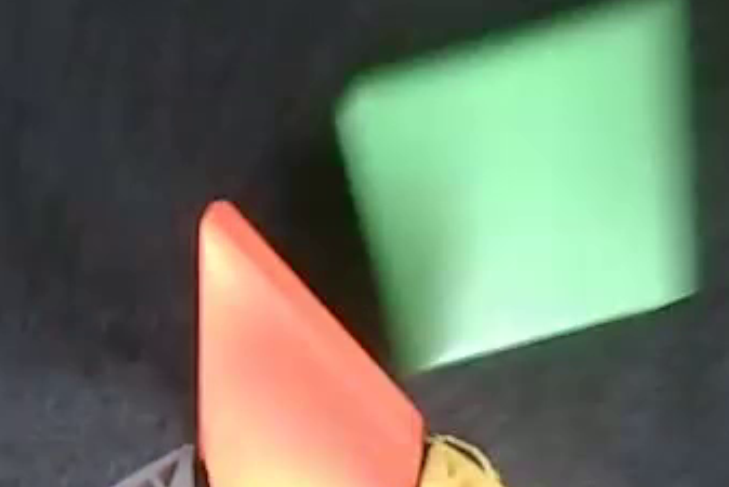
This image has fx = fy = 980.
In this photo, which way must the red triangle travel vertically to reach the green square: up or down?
up
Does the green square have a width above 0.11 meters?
no
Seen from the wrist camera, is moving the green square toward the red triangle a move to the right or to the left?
left
